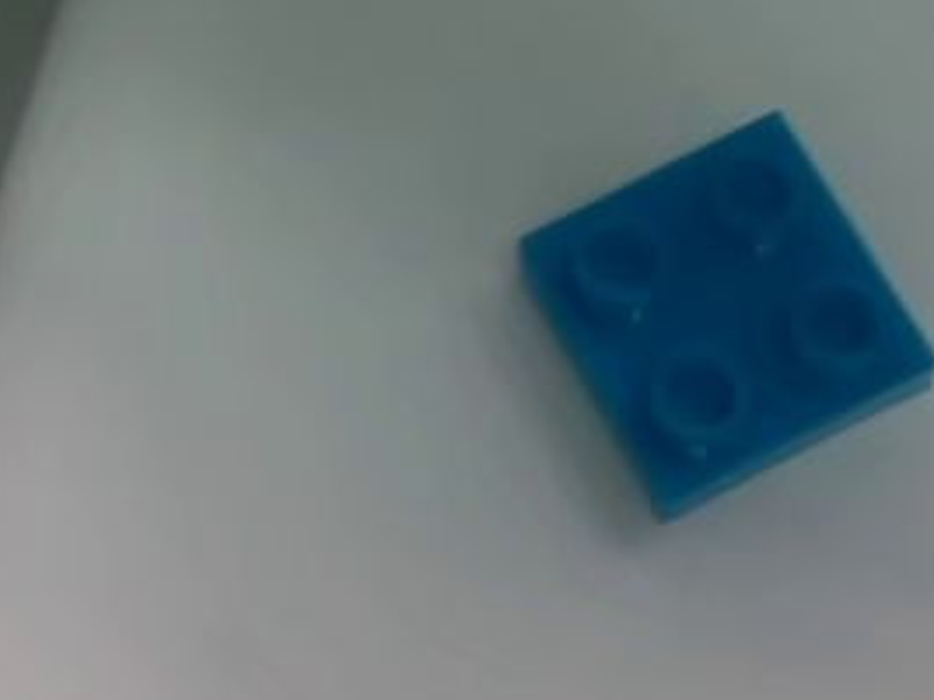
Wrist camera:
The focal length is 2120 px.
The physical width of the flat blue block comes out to 3.2 cm.
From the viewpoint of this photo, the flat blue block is 21.8 cm away.
